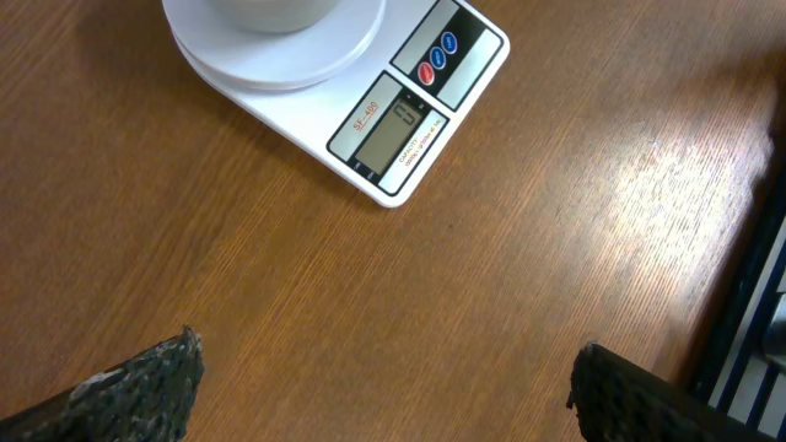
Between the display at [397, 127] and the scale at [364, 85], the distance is 3.5 centimetres.
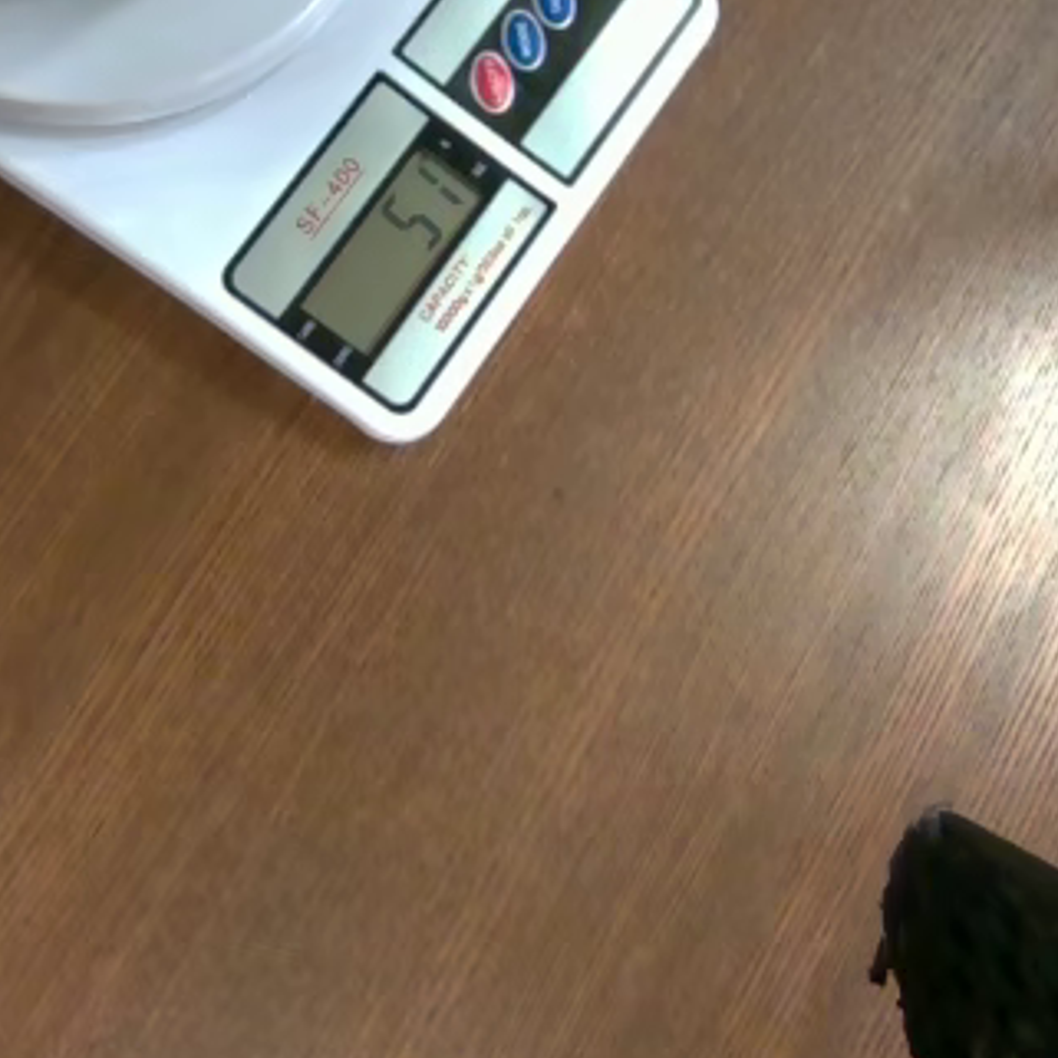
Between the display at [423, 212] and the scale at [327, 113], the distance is 3.4 centimetres.
